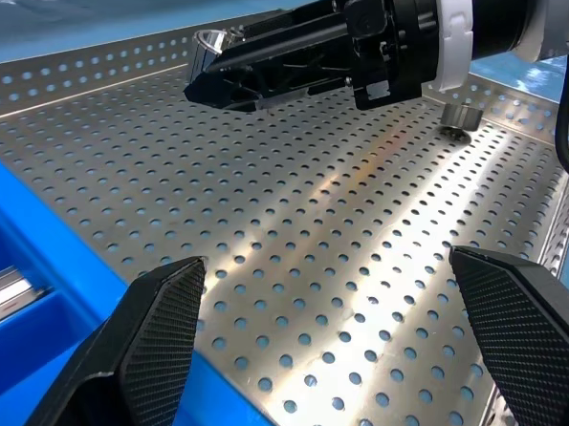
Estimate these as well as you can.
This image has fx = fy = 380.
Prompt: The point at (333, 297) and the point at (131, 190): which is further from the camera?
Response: The point at (131, 190).

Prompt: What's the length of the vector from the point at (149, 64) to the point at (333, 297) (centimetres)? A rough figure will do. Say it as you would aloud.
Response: Thirty-three centimetres.

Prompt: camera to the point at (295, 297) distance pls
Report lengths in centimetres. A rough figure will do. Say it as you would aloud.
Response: Twenty-two centimetres.

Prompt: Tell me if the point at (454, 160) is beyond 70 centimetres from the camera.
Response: No.

